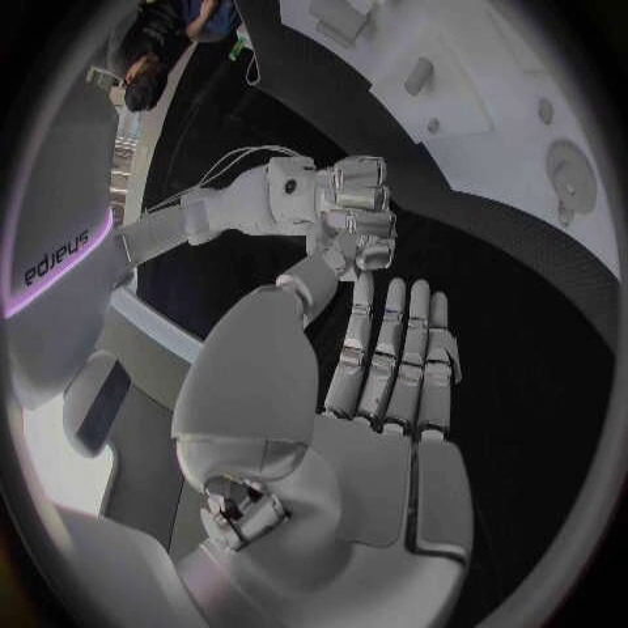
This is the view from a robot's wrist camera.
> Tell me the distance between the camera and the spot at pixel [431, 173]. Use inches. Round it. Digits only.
13
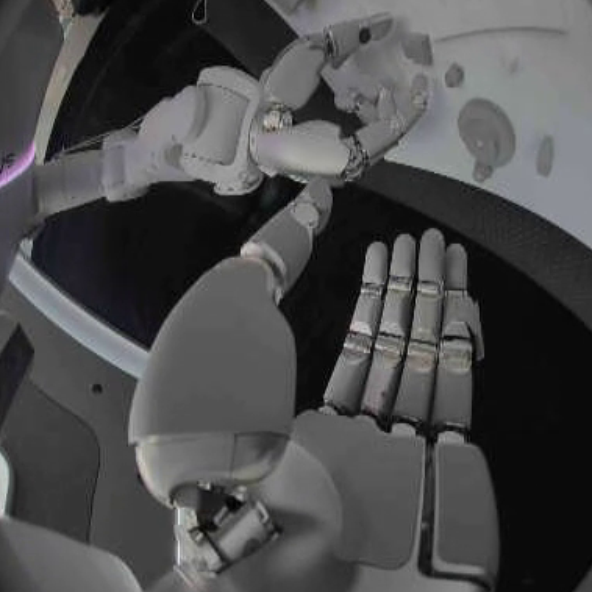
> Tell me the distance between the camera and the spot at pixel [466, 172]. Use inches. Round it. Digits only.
8
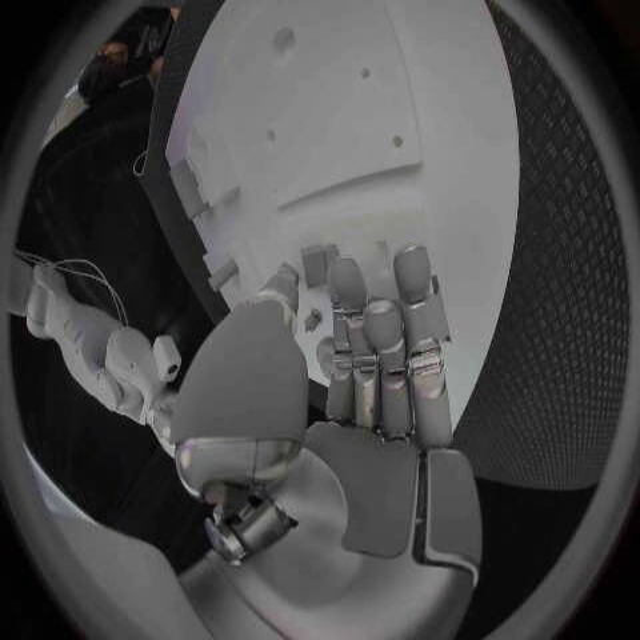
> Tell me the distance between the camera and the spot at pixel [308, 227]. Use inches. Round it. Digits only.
5
